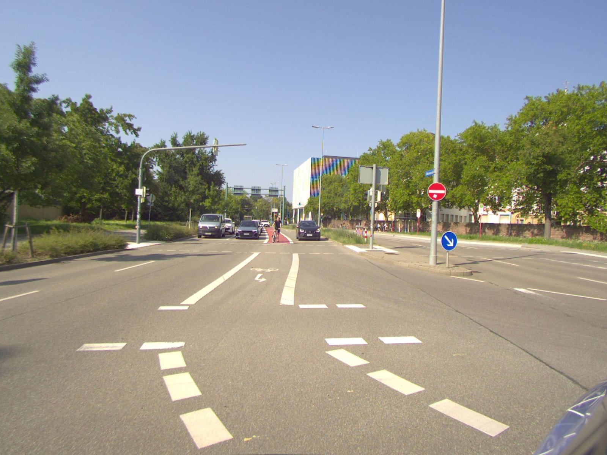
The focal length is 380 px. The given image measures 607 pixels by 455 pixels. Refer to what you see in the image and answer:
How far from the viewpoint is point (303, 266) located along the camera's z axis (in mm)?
12404

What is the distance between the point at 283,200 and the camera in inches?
2753

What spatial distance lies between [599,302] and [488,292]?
6.01ft

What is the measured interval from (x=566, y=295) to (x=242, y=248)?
45.8 feet

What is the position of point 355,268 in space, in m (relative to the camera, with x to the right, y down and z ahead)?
(1.62, 1.25, 12.10)

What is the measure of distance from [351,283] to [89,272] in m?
7.03

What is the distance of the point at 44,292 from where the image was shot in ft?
23.3

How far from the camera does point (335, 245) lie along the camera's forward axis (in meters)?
23.2

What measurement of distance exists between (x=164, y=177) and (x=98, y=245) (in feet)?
176

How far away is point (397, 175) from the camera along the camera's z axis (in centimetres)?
6650

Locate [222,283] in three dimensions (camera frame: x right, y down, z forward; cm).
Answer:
(-191, 126, 870)

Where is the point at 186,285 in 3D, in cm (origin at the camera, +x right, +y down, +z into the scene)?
(-263, 125, 829)

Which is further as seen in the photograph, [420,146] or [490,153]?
[420,146]

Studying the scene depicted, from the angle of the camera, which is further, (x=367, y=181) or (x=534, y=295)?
(x=367, y=181)

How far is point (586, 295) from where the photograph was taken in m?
8.21

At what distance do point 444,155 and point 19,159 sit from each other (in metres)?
62.2

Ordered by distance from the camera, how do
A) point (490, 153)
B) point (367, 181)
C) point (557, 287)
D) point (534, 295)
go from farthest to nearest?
point (490, 153)
point (367, 181)
point (557, 287)
point (534, 295)

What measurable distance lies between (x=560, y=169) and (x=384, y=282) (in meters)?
32.2

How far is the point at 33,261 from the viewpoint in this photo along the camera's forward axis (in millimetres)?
11195

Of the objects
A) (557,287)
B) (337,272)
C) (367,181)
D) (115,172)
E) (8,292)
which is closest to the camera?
(8,292)

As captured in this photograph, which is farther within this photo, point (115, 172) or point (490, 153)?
point (490, 153)

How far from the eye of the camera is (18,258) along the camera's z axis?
1130cm

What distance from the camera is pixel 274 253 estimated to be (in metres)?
16.9
